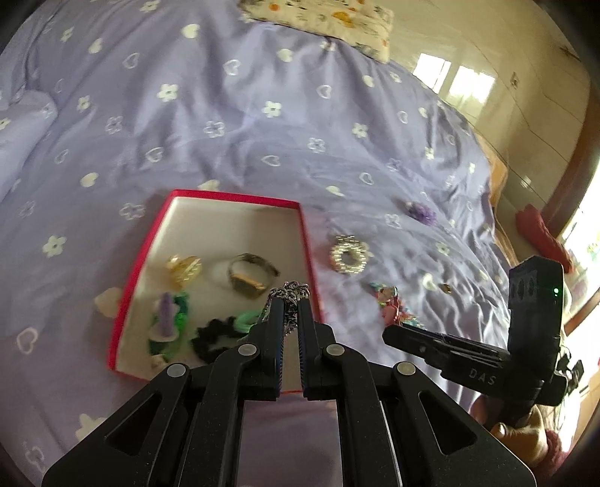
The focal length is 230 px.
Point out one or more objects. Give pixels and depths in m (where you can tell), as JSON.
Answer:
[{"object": "silver chain", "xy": [291, 290]}, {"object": "red box", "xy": [303, 239], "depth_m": 0.334}, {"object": "gold ring", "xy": [185, 270]}, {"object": "metal ring", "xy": [251, 278]}, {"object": "floral pillow", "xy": [322, 18]}]

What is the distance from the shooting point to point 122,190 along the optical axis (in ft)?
1.022

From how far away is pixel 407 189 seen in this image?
0.588m

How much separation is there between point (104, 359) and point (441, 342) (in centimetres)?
30.1

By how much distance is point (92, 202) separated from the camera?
10.71 inches

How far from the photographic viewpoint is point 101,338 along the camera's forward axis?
168 millimetres

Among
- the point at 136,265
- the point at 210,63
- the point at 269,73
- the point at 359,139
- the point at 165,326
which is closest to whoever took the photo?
the point at 165,326

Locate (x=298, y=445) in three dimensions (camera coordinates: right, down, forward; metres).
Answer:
(0.007, 0.160, 0.135)

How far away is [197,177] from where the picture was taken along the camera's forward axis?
0.393m

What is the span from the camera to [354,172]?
53.7 centimetres

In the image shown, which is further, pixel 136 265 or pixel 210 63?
pixel 210 63

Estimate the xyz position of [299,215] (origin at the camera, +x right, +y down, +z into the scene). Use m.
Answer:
(0.016, -0.050, 0.369)

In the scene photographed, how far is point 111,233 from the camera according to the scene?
257mm

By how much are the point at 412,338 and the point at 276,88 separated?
0.542 m

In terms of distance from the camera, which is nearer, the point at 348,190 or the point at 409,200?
the point at 348,190

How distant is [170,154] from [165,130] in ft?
0.209

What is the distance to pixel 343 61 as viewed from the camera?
0.456 meters

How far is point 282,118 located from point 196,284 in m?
0.422
